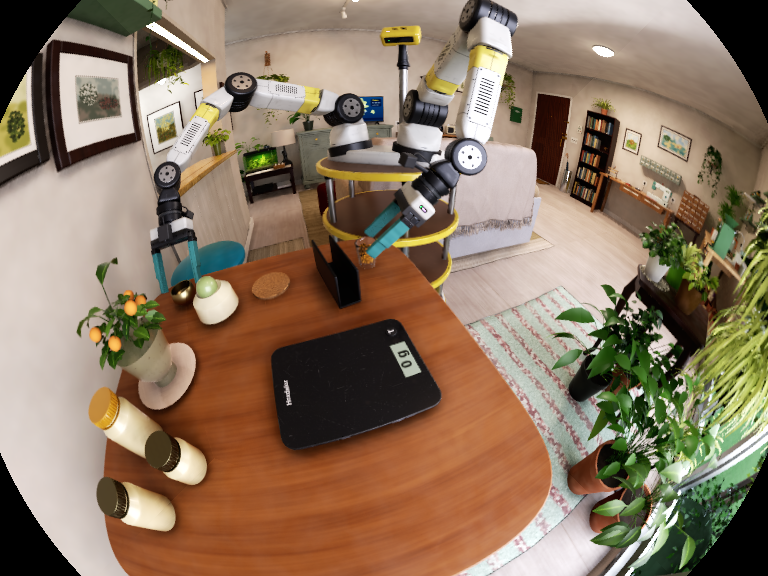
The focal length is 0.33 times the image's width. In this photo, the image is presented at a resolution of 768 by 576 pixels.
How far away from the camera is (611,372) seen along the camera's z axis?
84.5 cm

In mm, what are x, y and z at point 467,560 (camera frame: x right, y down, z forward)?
(92, 301, 148)

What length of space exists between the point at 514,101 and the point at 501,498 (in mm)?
6307

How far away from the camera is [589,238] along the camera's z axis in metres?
2.42

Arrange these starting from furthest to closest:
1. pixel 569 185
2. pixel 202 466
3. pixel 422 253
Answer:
1. pixel 569 185
2. pixel 422 253
3. pixel 202 466

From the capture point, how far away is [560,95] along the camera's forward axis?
3.21 m

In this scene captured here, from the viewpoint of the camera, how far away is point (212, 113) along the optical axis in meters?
0.45

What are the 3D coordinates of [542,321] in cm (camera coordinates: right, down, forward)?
(103.1, 21.8, 140.6)

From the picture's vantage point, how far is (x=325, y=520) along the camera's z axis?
0.636 ft

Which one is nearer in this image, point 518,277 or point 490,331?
point 490,331

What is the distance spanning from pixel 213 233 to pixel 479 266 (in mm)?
1895

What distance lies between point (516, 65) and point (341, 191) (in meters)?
5.38

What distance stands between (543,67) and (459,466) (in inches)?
247.61

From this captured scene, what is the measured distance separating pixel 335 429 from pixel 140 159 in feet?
3.43

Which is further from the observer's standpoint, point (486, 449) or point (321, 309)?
point (321, 309)

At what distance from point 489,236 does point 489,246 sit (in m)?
0.10

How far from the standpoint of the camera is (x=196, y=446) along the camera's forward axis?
0.785 ft

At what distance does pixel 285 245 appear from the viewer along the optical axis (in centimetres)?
215.6

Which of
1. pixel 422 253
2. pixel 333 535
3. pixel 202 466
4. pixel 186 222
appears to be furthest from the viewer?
pixel 422 253

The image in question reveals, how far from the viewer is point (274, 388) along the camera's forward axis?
12.34 inches

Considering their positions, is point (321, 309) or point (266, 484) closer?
point (266, 484)

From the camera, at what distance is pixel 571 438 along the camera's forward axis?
810 mm

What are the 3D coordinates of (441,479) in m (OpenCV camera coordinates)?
(0.069, 0.229, 0.235)
